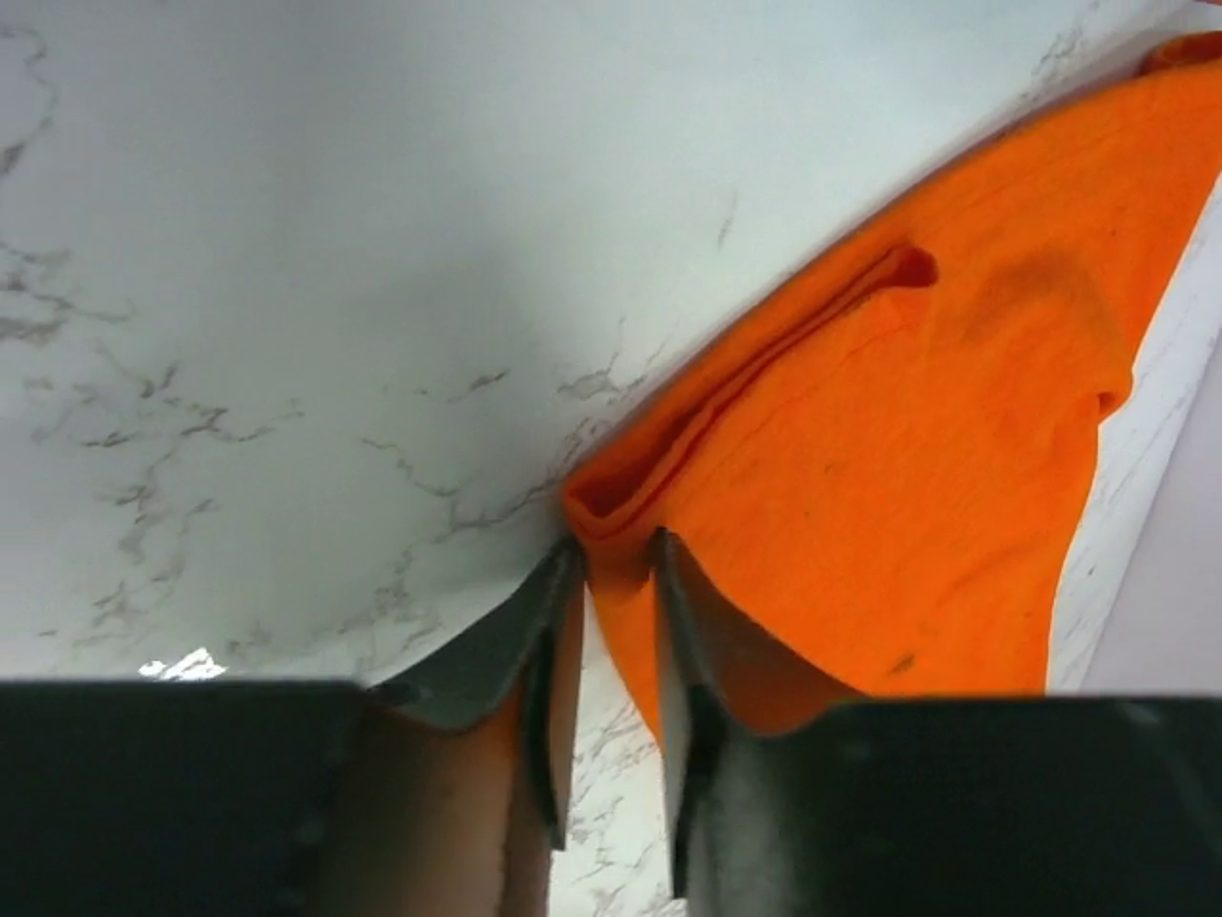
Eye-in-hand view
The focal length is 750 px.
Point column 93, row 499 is 0.0 centimetres above the table.
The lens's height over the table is 9.9 centimetres.
